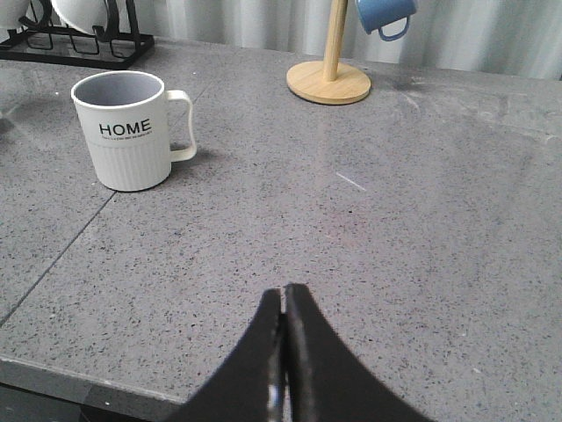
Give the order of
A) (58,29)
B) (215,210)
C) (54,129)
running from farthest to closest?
(58,29), (54,129), (215,210)

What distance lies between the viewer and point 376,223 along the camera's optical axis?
0.42 m

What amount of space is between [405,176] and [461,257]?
124 millimetres

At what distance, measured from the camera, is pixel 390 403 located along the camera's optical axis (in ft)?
0.21

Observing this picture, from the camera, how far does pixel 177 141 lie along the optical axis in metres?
0.52

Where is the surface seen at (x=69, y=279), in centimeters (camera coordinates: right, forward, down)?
(-16.7, 35.0, 6.3)

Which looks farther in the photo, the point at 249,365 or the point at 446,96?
the point at 446,96

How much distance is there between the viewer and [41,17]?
2.301ft

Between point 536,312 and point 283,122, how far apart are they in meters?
0.35

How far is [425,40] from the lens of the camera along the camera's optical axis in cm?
79.1

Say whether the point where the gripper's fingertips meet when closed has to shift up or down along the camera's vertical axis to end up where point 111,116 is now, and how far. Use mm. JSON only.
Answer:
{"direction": "up", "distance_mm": 106}

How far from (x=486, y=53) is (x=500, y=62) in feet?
0.14

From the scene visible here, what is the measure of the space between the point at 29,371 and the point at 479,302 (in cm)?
33.5

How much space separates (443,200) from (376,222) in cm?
8.5

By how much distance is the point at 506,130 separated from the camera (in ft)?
1.87

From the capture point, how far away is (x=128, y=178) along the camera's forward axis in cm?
42.9

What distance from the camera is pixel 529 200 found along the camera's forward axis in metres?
0.45

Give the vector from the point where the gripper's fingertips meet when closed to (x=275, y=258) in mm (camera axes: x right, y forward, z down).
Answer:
(-6, 259, 18)

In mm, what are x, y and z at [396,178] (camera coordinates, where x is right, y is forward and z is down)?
(130, 475, -24)

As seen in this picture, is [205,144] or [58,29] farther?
[58,29]

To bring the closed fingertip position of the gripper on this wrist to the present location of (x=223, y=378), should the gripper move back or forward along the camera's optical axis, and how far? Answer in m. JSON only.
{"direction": "back", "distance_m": 0.043}

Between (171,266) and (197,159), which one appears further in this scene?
(197,159)

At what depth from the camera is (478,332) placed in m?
0.32

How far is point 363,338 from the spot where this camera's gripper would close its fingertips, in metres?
0.22

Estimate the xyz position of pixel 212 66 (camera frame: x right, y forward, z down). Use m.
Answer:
(-0.108, 0.706, -0.218)

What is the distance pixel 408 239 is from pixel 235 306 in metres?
0.17

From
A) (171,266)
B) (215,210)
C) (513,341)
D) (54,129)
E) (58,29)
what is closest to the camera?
(513,341)
